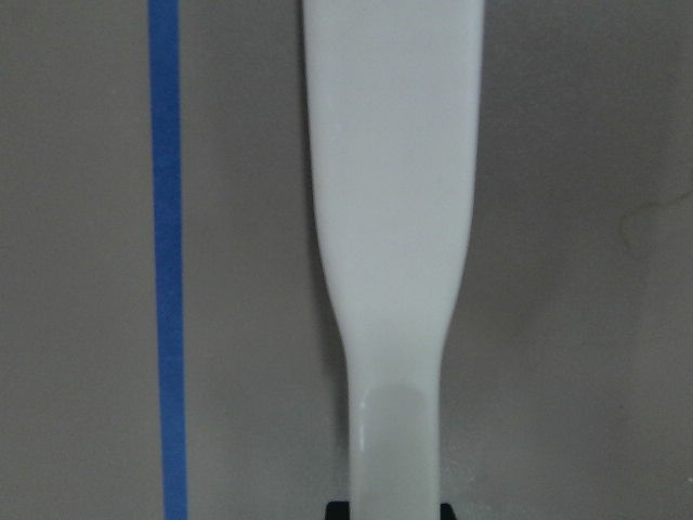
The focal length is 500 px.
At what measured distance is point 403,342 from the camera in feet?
0.461

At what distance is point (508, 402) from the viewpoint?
0.587 ft

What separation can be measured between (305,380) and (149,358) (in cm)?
5.8

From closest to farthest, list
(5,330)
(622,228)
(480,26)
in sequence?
1. (480,26)
2. (622,228)
3. (5,330)

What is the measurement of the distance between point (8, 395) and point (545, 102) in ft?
0.718

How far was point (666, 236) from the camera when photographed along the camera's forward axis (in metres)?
0.160

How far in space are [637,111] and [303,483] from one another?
17.3cm

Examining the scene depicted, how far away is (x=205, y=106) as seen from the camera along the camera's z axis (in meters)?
0.158

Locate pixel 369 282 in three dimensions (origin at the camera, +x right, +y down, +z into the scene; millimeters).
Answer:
(6, 7, 139)

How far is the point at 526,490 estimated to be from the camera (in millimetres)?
188

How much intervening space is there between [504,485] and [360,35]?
6.48 inches

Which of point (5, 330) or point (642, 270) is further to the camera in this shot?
point (5, 330)

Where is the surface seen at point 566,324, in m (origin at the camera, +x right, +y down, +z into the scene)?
(0.074, 0.022, 0.170)

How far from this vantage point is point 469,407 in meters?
0.180

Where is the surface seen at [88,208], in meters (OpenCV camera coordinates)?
(-0.088, -0.017, 0.170)

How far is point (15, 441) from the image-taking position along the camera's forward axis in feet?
0.645

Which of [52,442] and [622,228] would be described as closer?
[622,228]

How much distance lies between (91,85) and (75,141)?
0.019 metres

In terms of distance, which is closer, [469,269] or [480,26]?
[480,26]

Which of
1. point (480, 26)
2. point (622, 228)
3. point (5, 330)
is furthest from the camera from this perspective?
point (5, 330)

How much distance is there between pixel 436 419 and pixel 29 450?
0.163 metres

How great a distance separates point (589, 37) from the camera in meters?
0.146

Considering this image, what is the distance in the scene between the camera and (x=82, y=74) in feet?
0.519
